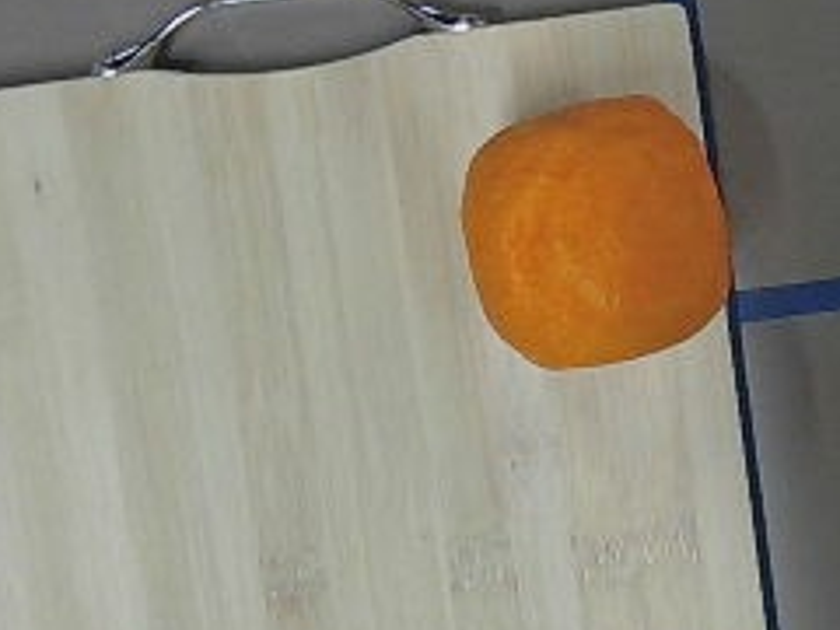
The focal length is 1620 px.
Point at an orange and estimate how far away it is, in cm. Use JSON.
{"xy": [593, 208], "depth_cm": 40.9}
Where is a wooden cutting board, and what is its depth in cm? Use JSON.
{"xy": [288, 526], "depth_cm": 49.2}
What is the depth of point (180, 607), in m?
0.496
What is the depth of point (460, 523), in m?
0.492
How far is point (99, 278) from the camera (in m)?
0.485
